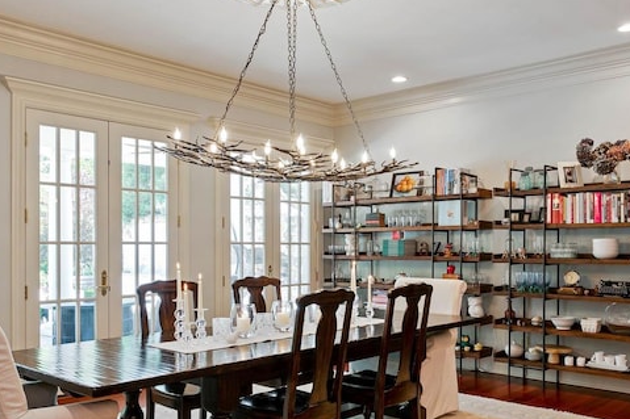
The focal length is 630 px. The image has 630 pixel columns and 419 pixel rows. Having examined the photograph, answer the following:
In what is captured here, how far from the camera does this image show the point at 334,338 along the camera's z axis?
10.1 ft

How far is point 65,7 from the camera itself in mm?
4220

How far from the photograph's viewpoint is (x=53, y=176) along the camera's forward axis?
4811mm

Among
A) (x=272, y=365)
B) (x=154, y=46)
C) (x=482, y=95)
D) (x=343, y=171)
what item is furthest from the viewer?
(x=482, y=95)

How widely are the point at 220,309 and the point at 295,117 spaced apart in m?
2.20

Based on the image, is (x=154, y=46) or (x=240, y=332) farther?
(x=154, y=46)

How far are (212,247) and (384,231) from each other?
1.85 m

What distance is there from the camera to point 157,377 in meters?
2.47

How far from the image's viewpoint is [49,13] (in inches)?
171

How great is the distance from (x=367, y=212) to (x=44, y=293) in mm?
3561

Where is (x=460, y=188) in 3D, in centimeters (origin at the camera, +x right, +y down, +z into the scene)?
(135, -19, 586)

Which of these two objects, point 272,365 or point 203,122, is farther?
point 203,122

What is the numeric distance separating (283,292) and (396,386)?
3.25m

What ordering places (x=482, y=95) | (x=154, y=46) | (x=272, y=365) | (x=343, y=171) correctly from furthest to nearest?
(x=482, y=95), (x=154, y=46), (x=343, y=171), (x=272, y=365)

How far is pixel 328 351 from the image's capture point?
3.06 metres

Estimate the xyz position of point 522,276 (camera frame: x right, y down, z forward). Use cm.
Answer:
(180, 58, 547)

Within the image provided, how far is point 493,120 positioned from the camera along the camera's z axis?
5.99 meters

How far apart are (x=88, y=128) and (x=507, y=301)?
3964 millimetres

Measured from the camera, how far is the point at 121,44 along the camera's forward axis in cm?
502

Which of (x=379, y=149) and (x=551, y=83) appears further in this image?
(x=379, y=149)

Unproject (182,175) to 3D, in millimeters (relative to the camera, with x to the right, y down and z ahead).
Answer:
(-1209, -310, 5689)

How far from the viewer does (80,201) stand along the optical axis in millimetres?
4961

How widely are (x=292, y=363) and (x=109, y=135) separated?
3094 mm
